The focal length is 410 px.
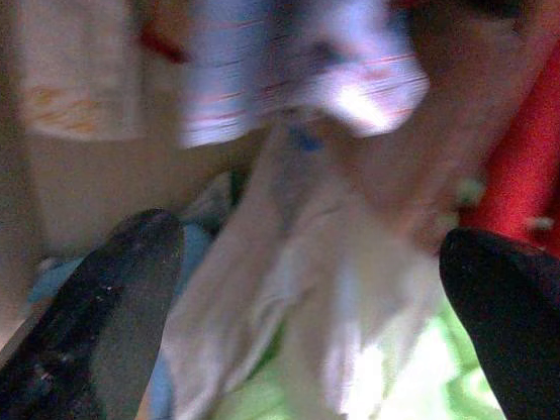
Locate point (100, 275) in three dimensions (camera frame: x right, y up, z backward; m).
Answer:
(-0.030, -0.011, -0.069)

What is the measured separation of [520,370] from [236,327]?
384 millimetres

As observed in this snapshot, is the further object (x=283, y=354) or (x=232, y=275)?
(x=232, y=275)

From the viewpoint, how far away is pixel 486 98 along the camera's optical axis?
12.4 cm

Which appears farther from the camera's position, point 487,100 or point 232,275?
point 232,275

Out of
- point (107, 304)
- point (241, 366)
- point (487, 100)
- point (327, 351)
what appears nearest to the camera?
point (107, 304)

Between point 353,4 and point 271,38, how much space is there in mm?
23

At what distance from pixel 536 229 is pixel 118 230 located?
4.75 inches

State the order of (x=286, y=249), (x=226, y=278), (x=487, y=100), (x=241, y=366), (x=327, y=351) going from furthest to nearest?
1. (x=226, y=278)
2. (x=241, y=366)
3. (x=286, y=249)
4. (x=327, y=351)
5. (x=487, y=100)

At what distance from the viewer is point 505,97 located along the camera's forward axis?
0.119m

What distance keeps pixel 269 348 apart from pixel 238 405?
5.9 cm

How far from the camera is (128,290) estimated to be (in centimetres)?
6.9

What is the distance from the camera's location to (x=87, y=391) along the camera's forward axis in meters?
0.059

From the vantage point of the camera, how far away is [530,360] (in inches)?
2.79

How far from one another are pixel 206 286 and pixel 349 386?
279 millimetres

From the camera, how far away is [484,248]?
3.37 inches

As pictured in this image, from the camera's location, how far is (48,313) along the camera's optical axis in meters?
0.063

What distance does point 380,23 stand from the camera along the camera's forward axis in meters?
0.105

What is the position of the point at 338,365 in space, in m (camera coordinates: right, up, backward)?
(0.036, -0.096, -0.250)

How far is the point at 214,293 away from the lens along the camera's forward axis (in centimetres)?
47.7

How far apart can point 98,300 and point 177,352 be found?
1.531 feet

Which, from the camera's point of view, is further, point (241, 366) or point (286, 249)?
point (241, 366)

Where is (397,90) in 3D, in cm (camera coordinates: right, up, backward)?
(3.2, 3.2, -11.0)
